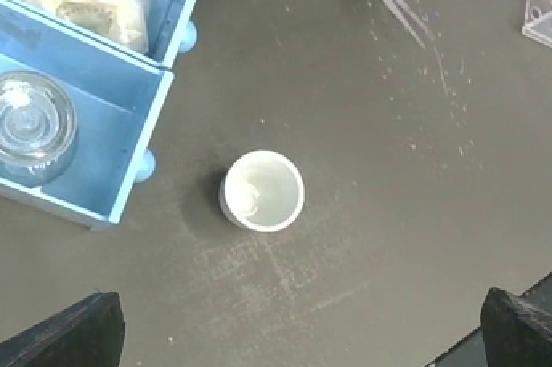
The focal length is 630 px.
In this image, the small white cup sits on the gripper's left.
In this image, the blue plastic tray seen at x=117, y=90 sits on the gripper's left.
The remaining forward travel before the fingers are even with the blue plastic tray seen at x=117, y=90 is 182 mm.
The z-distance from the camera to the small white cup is 368 mm.
